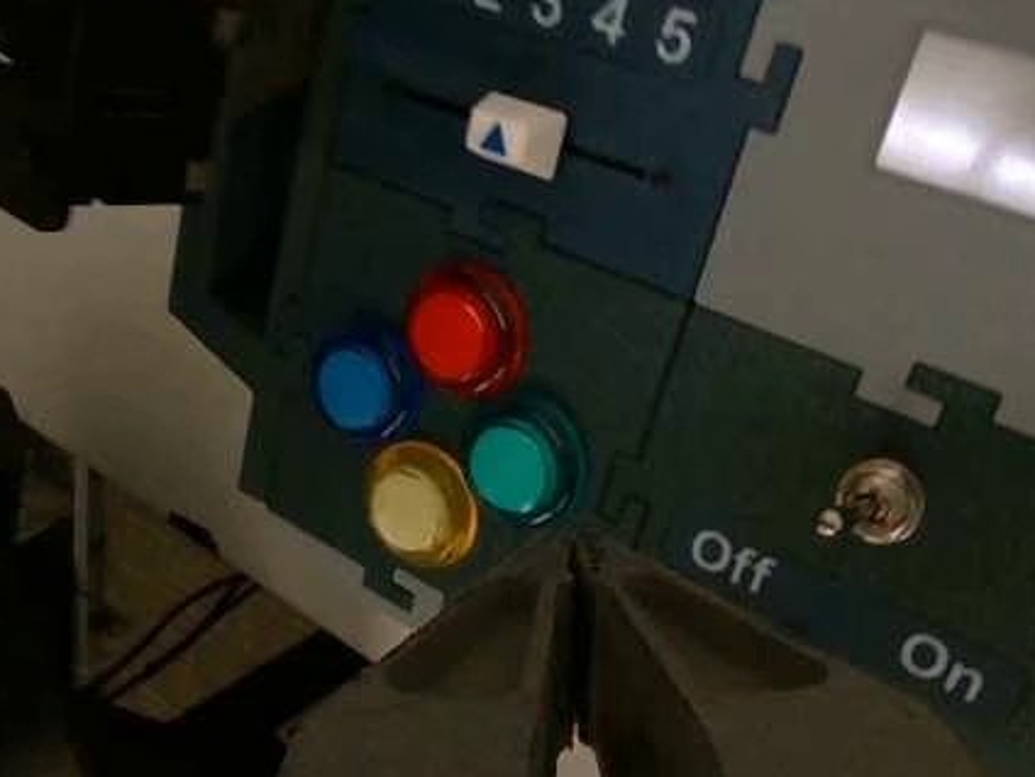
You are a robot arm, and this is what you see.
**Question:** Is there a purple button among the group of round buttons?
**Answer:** No, there is no purple button in the group.

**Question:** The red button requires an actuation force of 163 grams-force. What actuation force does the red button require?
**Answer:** 163 grams-force

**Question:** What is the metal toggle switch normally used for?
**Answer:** Turning something on or off

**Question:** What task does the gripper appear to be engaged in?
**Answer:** Operating controls on a panel

